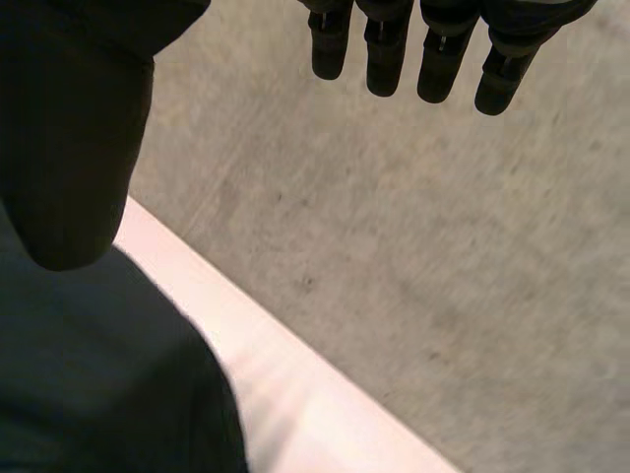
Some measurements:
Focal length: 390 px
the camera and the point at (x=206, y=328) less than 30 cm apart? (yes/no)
No

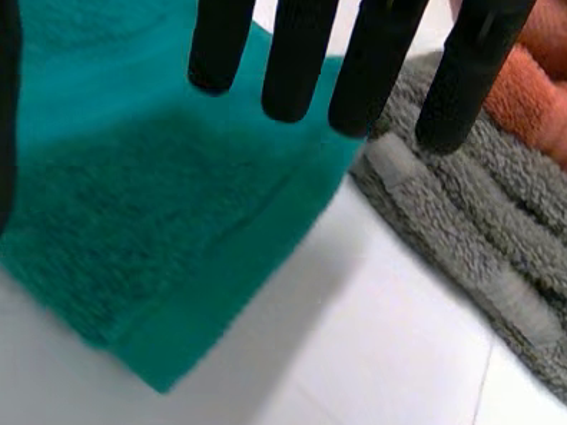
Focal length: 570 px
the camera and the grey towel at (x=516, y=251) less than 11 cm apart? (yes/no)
No

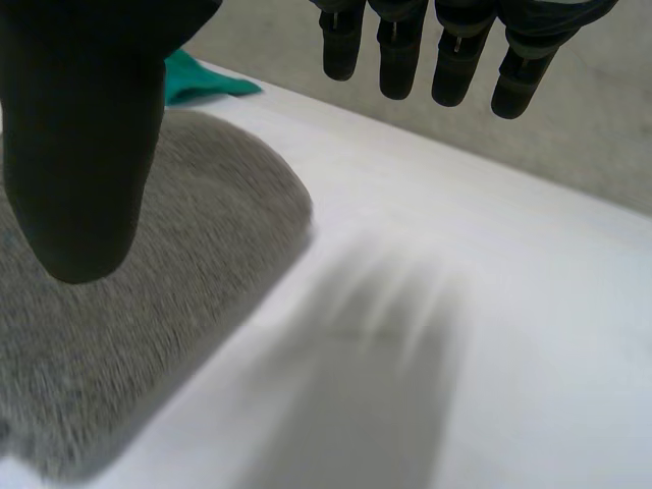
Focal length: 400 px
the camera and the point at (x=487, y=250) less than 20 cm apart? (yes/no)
No

